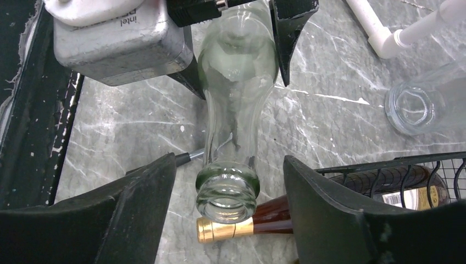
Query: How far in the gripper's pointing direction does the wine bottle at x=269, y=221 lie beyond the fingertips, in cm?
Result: 1.6 cm
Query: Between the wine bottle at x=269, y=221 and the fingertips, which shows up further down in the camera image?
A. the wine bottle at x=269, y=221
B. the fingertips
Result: A
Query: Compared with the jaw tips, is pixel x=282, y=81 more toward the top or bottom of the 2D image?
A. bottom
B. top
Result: B
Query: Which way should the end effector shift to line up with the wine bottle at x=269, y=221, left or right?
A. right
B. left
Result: A
